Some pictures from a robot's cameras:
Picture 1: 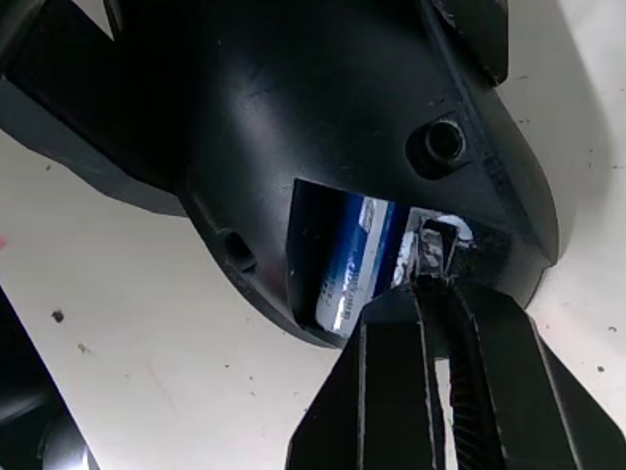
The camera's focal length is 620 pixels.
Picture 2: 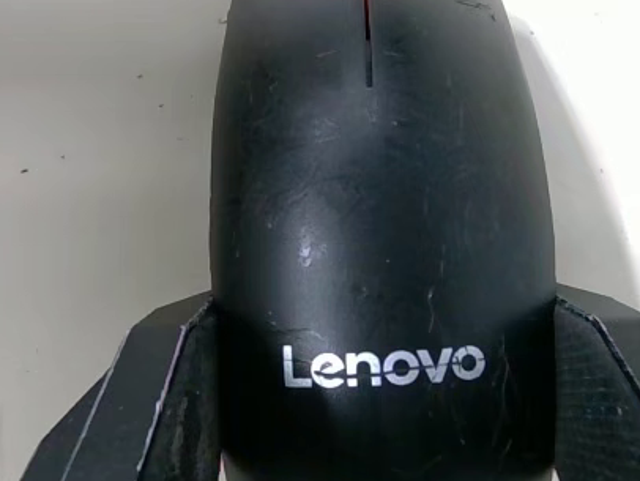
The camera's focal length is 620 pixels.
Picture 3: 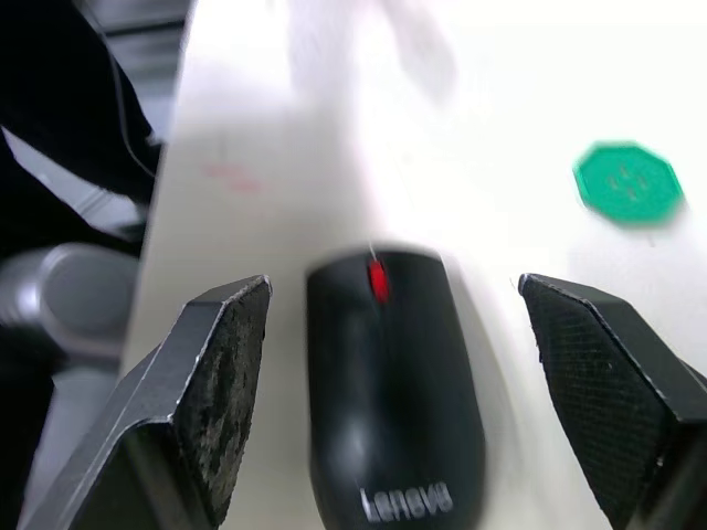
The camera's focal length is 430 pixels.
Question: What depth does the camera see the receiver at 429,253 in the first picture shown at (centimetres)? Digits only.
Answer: 10.5

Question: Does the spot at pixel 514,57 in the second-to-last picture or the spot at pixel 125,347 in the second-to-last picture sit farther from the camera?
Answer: spot at pixel 514,57 in the second-to-last picture

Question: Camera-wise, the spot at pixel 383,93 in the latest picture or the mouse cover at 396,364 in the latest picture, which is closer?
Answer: mouse cover at 396,364 in the latest picture

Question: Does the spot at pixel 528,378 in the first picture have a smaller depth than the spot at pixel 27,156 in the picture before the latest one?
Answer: yes

